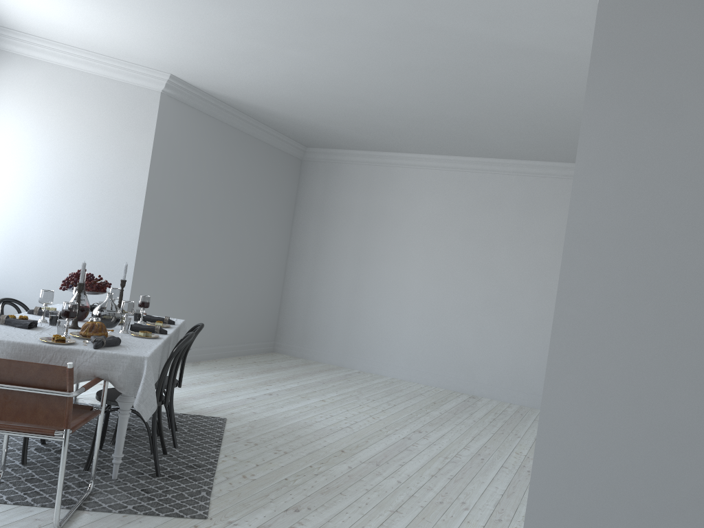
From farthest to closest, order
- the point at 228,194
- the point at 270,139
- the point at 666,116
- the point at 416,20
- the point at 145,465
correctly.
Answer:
the point at 270,139 → the point at 228,194 → the point at 416,20 → the point at 145,465 → the point at 666,116

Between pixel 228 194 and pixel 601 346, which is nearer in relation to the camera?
pixel 601 346

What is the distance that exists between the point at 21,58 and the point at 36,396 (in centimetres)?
459

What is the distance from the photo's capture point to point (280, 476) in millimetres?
4209

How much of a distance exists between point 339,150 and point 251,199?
171cm

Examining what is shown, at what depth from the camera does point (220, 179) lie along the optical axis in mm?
8044

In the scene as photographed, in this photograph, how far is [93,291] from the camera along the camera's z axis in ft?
15.7

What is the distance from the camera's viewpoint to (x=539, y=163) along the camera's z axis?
836 cm

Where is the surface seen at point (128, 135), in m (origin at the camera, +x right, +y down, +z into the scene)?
(-2.46, -1.41, 6.72)

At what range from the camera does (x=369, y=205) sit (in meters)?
9.44

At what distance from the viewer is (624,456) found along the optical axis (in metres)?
1.92

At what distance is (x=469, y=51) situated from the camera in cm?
487

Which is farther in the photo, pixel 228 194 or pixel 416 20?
pixel 228 194

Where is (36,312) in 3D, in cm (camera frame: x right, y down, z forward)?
(-222, 34, 429)

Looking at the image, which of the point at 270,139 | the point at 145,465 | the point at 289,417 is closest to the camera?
the point at 145,465

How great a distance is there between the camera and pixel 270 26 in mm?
4959

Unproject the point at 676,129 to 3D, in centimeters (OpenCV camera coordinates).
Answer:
(103, -43, 193)

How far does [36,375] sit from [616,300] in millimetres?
2605

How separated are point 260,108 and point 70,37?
7.82 feet

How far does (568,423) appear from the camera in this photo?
1990mm

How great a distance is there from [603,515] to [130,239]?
5944 mm

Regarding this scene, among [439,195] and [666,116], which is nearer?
[666,116]

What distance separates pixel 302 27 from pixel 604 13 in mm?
3285
